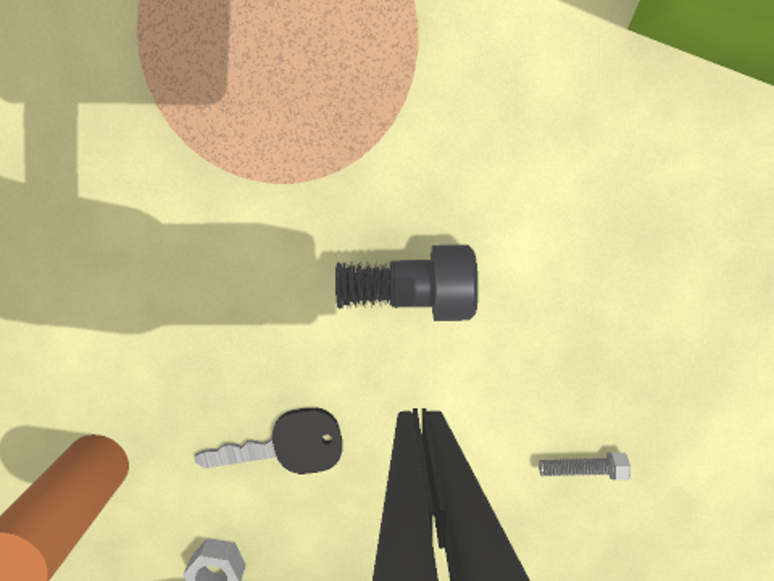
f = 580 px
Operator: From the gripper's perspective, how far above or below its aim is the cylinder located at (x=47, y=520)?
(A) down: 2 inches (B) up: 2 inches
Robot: (A) down: 2 inches
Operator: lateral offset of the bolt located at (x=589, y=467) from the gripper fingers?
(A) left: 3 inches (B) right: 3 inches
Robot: (B) right: 3 inches
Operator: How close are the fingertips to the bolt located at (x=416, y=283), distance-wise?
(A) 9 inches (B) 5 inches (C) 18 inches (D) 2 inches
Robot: (D) 2 inches
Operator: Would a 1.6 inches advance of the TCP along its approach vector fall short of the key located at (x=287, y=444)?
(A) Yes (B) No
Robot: (A) Yes
